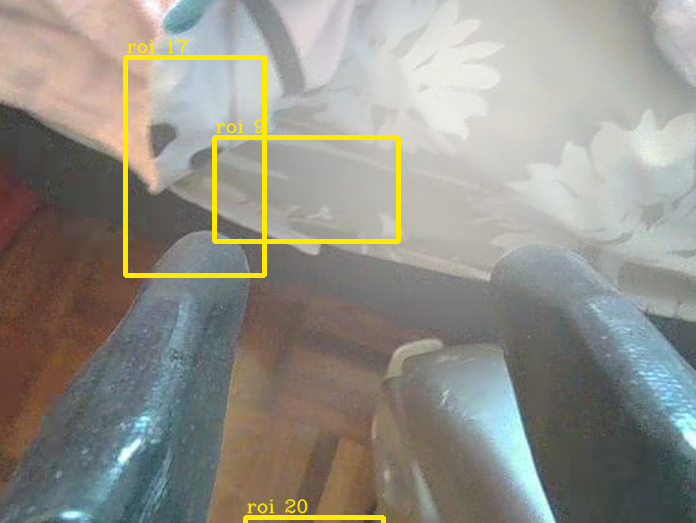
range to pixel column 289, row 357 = 58.5 centimeters
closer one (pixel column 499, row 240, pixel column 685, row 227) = Pixel column 685, row 227
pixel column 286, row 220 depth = 38.5 centimeters
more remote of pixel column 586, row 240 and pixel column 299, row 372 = Pixel column 299, row 372
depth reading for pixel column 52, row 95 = 26.9 centimeters
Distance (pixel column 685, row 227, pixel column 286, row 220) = 23.6 centimeters
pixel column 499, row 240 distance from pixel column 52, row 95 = 25.5 centimeters
